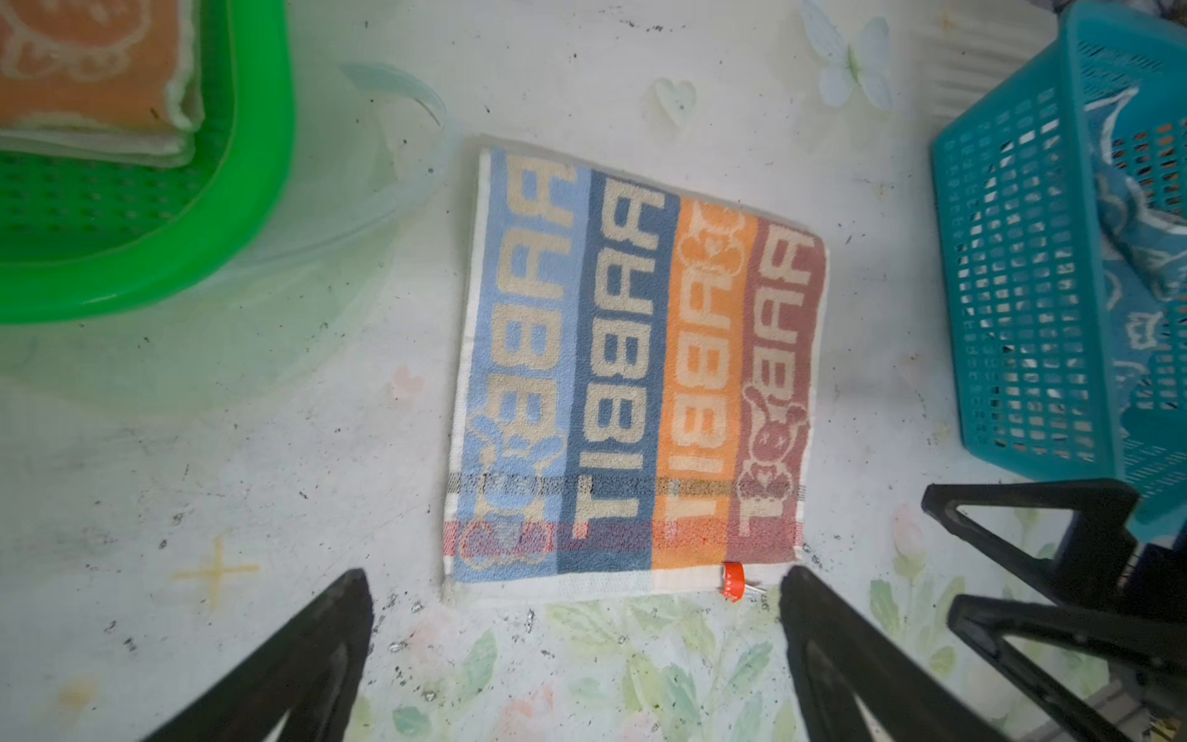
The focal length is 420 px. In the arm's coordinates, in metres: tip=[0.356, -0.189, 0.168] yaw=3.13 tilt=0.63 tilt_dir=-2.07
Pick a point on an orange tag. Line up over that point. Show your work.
Orange tag: pixel (736, 575)
Spot straight below the gripper: (486, 474)
Offset right in the image: about 0.168 m
Offset up in the image: about -0.073 m
Image right, in the arm's axes = (cos(yaw), sin(yaw)) = (cos(3.13), sin(3.13)) = (-1.000, 0.012)
Image up, in the arm's axes = (-sin(yaw), cos(yaw)) = (-0.012, -1.000)
Move = offset right * image right + offset up * image up = 0.168 * (-1.000, 0.012) + (-0.073) * (-0.012, -1.000) = (-0.167, 0.075) m
New position = tip + move = (0.356, -0.189) + (-0.167, 0.075) = (0.189, -0.114) m
Length of the move = sqrt((-0.167)^2 + 0.075^2) = 0.183 m
Already lined up (within 0.02 m)? 0.183 >= 0.02, so no
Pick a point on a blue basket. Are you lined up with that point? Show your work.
Blue basket: pixel (1011, 168)
Spot straight below the gripper: (486, 474)
Offset right in the image: about 0.387 m
Offset up in the image: about 0.204 m
Image right, in the arm's axes = (cos(yaw), sin(yaw)) = (cos(3.13), sin(3.13)) = (-1.000, 0.012)
Image up, in the arm's axes = (-sin(yaw), cos(yaw)) = (-0.012, -1.000)
Move = offset right * image right + offset up * image up = 0.387 * (-1.000, 0.012) + 0.204 * (-0.012, -1.000) = (-0.389, -0.199) m
New position = tip + move = (0.356, -0.189) + (-0.389, -0.199) = (-0.033, -0.388) m
Length of the move = sqrt((-0.389)^2 + (-0.199)^2) = 0.437 m
Lined up (within 0.02 m)? 0.437 >= 0.02, so no
